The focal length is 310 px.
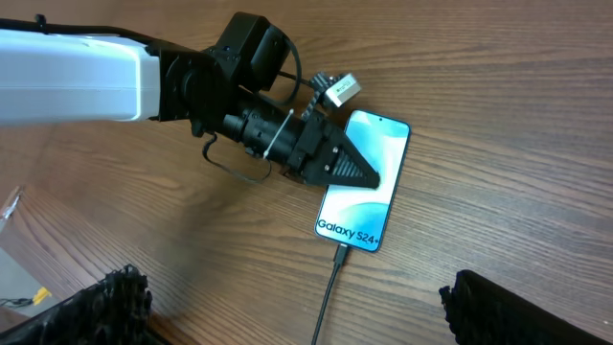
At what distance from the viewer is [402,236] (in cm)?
34.5

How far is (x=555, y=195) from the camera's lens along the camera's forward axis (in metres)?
0.299

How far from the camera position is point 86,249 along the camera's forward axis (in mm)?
558

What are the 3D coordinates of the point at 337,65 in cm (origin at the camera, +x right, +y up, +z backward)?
(4.9, 15.3, -45.0)

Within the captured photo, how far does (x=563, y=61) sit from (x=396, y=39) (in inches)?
7.46

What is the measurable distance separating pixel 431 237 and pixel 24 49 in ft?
1.199

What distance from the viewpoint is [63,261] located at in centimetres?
57.6

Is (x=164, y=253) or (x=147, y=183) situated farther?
(x=147, y=183)

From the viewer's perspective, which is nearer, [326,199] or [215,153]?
[326,199]

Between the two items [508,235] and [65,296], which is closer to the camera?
[508,235]

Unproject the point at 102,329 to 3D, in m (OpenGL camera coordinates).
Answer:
(-0.048, -0.038, -0.073)

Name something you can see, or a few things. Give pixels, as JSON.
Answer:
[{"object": "cable", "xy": [326, 297]}]

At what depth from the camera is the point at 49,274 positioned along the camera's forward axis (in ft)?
1.906

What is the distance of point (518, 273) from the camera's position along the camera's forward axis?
0.292 meters

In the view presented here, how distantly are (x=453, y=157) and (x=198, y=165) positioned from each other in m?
0.373

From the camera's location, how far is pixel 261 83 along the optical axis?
1.069 feet

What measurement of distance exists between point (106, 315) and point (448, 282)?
31.8 centimetres

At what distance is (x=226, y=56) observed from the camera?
0.302 meters
